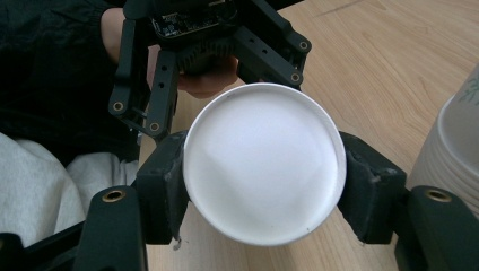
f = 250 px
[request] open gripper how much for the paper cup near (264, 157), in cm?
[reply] Best guess: 5.3 centimeters.
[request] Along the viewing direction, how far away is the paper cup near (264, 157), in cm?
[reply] The paper cup near (264, 157) sits about 8.1 centimeters away.
